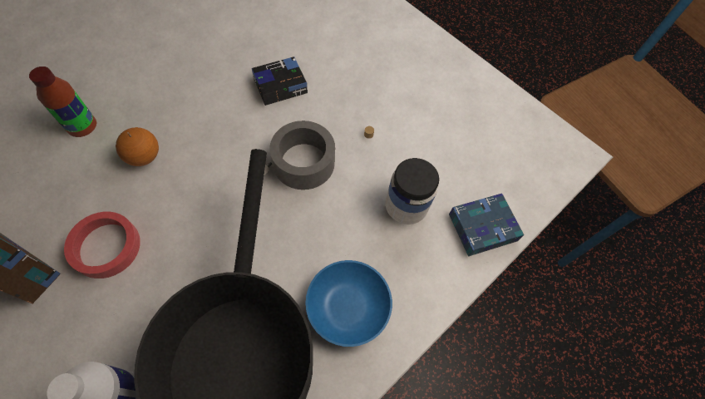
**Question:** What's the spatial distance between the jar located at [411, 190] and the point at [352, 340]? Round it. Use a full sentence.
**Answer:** The Euclidean distance from the jar located at [411, 190] to the point at [352, 340] measures 9 inches.

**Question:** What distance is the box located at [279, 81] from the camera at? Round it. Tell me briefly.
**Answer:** The box located at [279, 81] sits 32 inches from the camera.

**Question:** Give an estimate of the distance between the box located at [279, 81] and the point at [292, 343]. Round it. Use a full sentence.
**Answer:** A straight line from the box located at [279, 81] to the point at [292, 343] would be 18 inches long.

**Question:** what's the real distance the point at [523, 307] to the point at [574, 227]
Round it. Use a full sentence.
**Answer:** The Euclidean distance from the point at [523, 307] to the point at [574, 227] measures 15 inches.

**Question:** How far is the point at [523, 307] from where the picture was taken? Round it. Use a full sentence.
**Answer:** Measured from the camera, the point at [523, 307] is 59 inches away.

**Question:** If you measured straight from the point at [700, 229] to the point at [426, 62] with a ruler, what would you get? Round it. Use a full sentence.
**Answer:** The point at [700, 229] and the point at [426, 62] sit about 57 inches from each other.

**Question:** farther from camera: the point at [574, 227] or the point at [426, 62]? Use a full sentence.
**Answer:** From the camera's viewpoint, the farther of the point at [574, 227] and the point at [426, 62] is the point at [574, 227].

